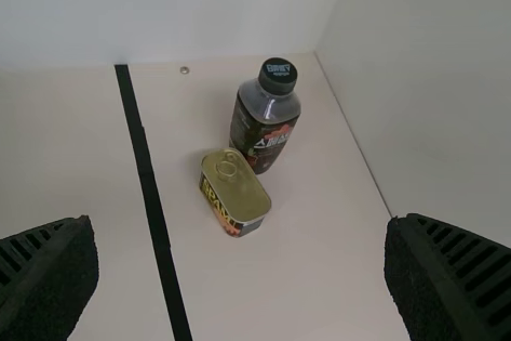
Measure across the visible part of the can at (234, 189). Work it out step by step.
Actual span: about 6.3 cm
Opposite edges: (211, 204), (256, 176)
Span in the image = sqrt((256 - 211)^2 + (204 - 176)^2) = 53 px
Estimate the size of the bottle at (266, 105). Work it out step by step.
Actual span: about 12.3 cm
Opposite edges: (243, 153), (289, 61)
Span in the image = sqrt((289 - 243)^2 + (153 - 61)^2) = 103 px
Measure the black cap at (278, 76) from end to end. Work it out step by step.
Actual span: about 3.7 cm
Opposite edges: (261, 71), (295, 82)
Span in the image = sqrt((295 - 261)^2 + (82 - 71)^2) = 36 px
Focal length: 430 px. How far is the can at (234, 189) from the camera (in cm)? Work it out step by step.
Depth = focal length * actual span / span in the image = 430 * 6.3 / 53 = 51.1 cm
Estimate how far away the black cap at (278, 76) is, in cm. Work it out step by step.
Depth = focal length * actual span / span in the image = 430 * 3.7 / 36 = 44.2 cm
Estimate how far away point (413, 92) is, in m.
0.52
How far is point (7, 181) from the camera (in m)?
0.49
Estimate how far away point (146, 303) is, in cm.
46.0
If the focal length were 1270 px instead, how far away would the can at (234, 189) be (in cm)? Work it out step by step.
Depth = focal length * actual span / span in the image = 1270 * 6.3 / 53 = 151.0 cm
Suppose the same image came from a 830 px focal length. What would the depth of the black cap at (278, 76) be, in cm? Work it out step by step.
Depth = focal length * actual span / span in the image = 830 * 3.7 / 36 = 85.3 cm
